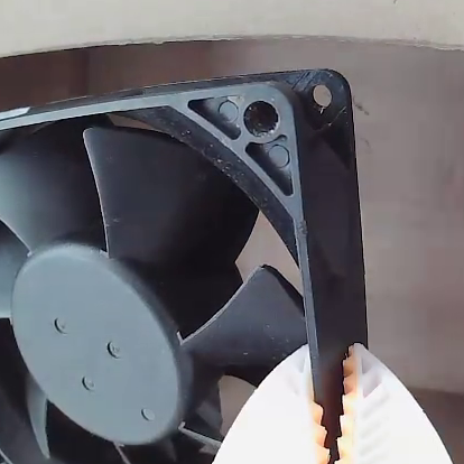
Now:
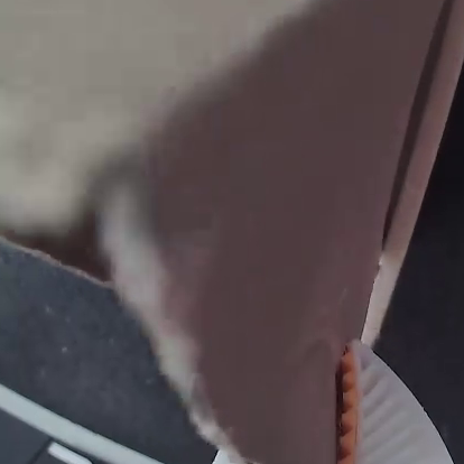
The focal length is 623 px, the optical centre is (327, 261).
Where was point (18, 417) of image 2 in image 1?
out of view
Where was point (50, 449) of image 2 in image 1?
out of view
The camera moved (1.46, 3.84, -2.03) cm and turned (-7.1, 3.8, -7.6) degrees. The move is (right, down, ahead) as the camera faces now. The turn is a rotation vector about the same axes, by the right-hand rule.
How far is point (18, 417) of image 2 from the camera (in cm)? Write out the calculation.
Same point in image 1: out of view, so can't triangulate
Estimated depth ≈ 36.8 cm
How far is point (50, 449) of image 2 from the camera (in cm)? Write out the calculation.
Same point in image 1: out of view, so can't triangulate
Estimated depth ≈ 37.2 cm
